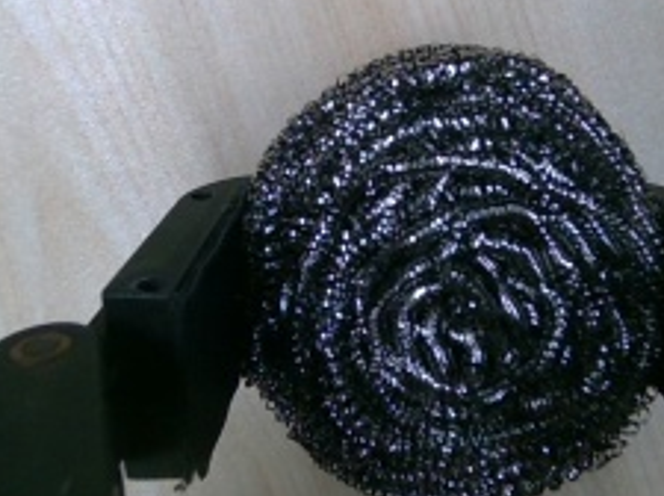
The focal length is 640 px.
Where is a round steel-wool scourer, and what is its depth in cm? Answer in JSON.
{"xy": [455, 240], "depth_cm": 6.9}
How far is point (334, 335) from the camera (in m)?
0.07
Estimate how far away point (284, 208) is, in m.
0.07
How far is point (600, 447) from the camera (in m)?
0.08
